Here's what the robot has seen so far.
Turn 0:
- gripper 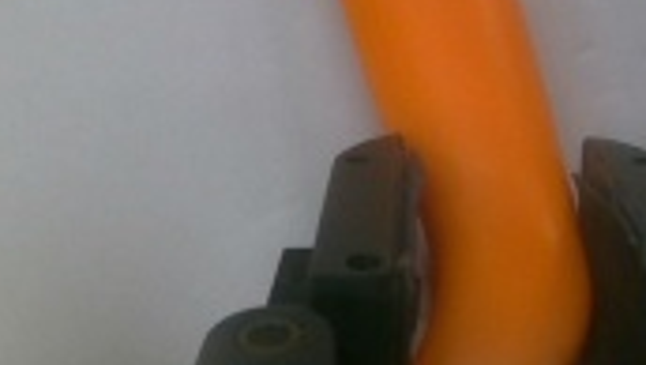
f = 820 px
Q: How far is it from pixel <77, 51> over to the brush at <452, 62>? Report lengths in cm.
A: 7.0cm
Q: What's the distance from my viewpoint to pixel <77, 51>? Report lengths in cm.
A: 13.7cm
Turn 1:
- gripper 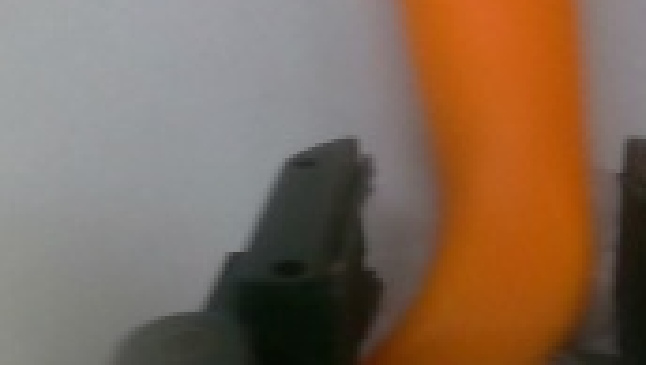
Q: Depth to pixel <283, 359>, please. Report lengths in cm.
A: 7.0cm
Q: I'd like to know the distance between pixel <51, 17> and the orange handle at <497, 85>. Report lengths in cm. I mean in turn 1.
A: 7.4cm
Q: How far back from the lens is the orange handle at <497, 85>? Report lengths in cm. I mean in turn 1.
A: 8.8cm
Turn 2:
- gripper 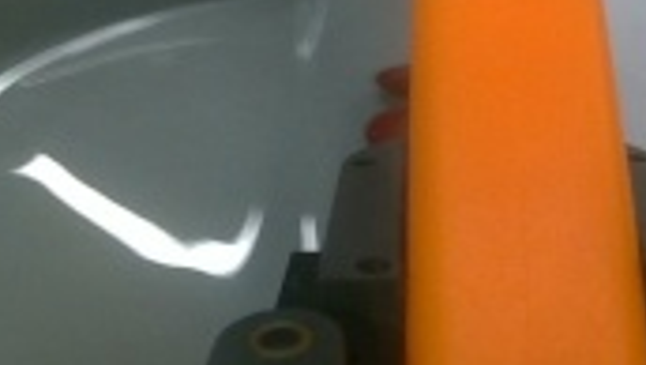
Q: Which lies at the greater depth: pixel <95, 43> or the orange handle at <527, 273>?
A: pixel <95, 43>
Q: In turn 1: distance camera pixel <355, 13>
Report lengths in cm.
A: 12.1cm
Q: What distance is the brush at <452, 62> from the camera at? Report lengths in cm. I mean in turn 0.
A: 9.3cm
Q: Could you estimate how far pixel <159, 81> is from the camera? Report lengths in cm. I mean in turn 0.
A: 13.2cm
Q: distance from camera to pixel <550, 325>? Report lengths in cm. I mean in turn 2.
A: 7.3cm
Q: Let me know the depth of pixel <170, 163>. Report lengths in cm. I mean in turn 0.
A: 12.7cm
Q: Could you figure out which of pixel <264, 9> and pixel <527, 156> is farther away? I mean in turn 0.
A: pixel <264, 9>
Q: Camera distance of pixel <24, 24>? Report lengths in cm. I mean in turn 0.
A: 14.1cm
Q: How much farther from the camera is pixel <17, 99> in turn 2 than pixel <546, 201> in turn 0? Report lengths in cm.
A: 8.6cm
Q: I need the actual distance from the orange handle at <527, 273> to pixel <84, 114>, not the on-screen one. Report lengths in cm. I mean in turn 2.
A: 11.9cm
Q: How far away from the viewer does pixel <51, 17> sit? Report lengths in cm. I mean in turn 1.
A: 12.8cm
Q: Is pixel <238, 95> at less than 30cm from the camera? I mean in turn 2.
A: yes
